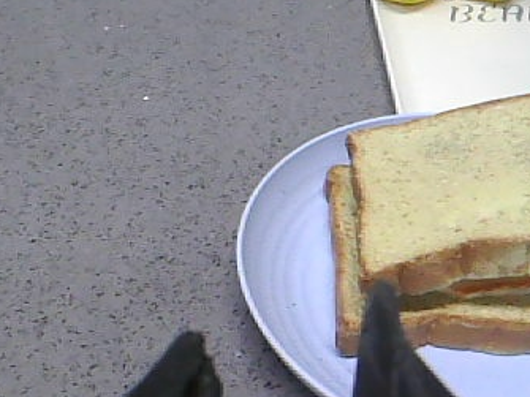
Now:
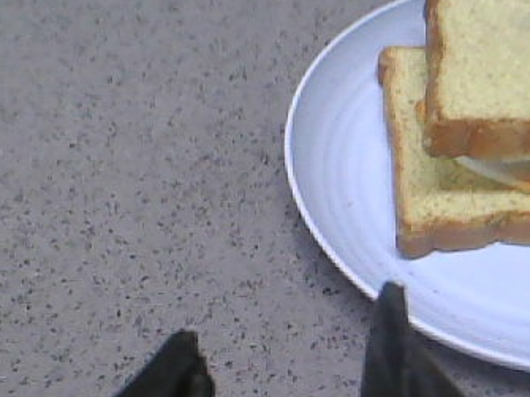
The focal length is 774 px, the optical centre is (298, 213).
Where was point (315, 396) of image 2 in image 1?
out of view
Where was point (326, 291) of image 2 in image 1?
[268, 385]
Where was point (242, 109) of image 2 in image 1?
[199, 216]
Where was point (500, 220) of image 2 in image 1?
[431, 322]
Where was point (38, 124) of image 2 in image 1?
[2, 219]
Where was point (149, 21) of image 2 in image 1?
[116, 133]
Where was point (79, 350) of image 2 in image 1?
out of view
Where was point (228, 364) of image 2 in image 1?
out of view
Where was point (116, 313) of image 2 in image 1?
out of view
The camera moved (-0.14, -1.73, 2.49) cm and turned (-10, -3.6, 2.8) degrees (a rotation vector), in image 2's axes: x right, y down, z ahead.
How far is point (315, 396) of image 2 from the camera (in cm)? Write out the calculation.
Same point in image 1: out of view, so can't triangulate
Depth by eye ≈ 29.2 cm
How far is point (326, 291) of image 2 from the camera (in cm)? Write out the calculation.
Same point in image 1: (268, 385)
Lens distortion: small
With the camera's turn undone = (268, 385) rotated by (10, 3.6, -2.8) degrees = (322, 247)
Disparity in y = 247 − 291 = -44 px
Pixels from centre = 247 − 213 = 34 px
Depth = (focal length × move down − pixels from centre × move ahead) / disparity = (774 × (-1.73) − 34 × 2.49) / (-44) = (-1339.02 − 84.66) / (-44) = -1423.68 / (-44) = 32.4 cm
